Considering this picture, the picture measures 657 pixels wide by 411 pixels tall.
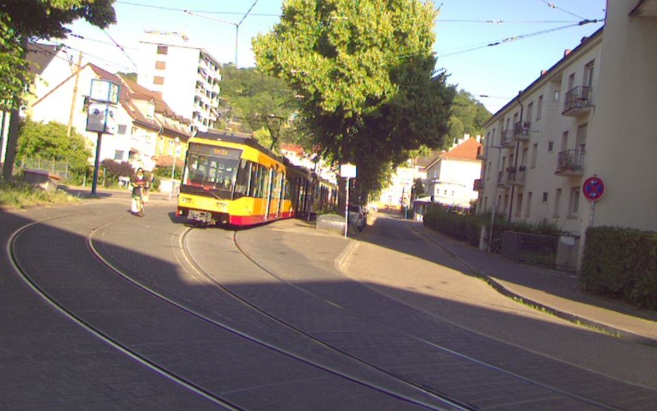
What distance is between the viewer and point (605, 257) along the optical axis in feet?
48.1

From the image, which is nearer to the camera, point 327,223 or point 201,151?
point 201,151

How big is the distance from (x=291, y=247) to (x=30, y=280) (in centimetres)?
1093

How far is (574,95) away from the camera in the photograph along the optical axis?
32144 mm

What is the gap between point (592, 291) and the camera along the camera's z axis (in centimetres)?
1527

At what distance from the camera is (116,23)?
72.5ft

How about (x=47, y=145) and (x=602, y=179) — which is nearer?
(x=602, y=179)

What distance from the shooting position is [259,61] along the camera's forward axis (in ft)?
103

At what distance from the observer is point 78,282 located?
8.76 m

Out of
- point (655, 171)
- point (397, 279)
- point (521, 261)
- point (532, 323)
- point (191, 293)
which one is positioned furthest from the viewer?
point (521, 261)

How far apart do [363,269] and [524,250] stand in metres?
14.4

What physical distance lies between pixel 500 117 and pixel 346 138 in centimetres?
2453

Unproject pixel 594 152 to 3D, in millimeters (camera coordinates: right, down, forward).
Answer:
(11930, -2268, 28462)

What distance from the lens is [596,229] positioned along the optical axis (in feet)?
49.9

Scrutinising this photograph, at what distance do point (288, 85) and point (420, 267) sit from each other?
17.5 m

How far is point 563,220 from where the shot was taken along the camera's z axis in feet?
105

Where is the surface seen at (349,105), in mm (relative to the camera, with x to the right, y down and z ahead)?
(929, -4108, 27395)

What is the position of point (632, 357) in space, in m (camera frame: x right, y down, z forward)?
(4.09, 1.97, 8.53)

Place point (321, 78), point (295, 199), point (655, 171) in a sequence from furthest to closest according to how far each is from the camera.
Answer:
1. point (295, 199)
2. point (321, 78)
3. point (655, 171)

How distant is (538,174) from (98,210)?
24958mm

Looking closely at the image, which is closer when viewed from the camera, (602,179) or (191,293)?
(191,293)

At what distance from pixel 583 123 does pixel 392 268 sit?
688 inches

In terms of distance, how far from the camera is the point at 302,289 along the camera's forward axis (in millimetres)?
10932
